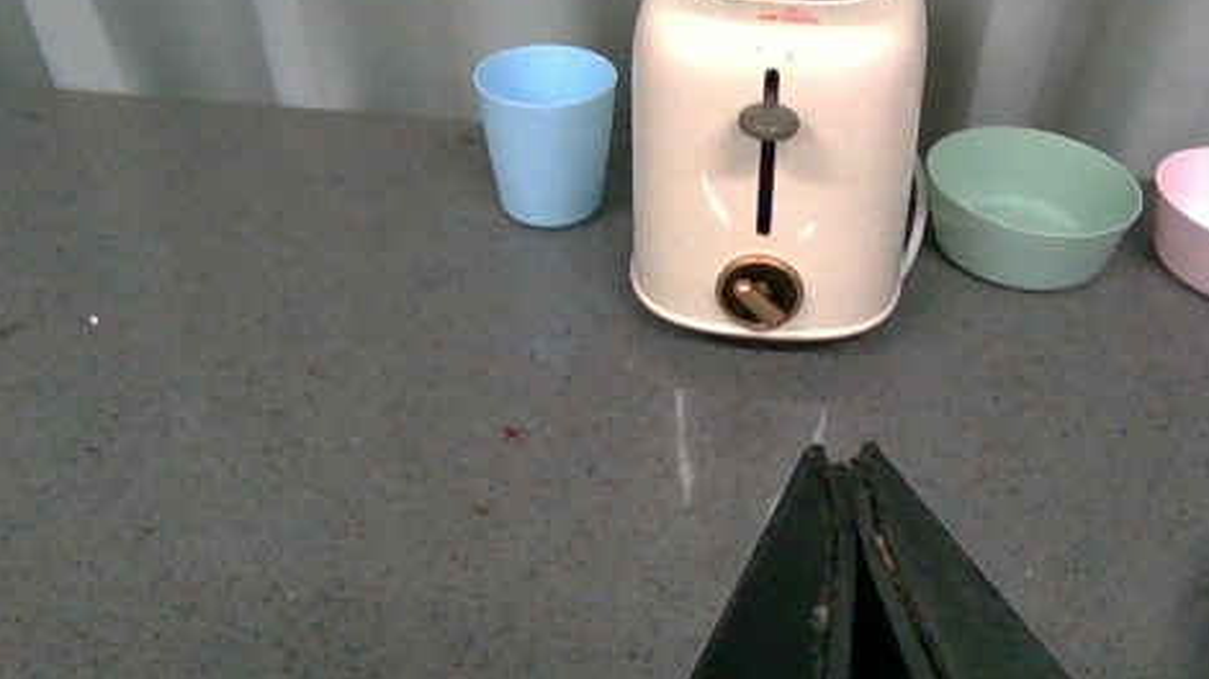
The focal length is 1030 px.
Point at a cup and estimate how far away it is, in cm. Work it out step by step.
Position in the image: (544, 189)
Edges: (545, 45), (545, 225)
Size in pixels = 225 - 45 = 180 px
Actual size ≈ 10.7 cm
Distance = focal length * actual size / size in pixels = 1030 * 10.7 / 180 = 61.2 cm
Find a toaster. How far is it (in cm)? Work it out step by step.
Position in the image: (778, 181)
Edges: (634, 119), (917, 119)
Size in pixels = 917 - 634 = 283 px
Actual size ≈ 12.2 cm
Distance = focal length * actual size / size in pixels = 1030 * 12.2 / 283 = 44.4 cm
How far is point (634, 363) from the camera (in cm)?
49.4
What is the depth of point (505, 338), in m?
0.507
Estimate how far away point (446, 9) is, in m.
0.673
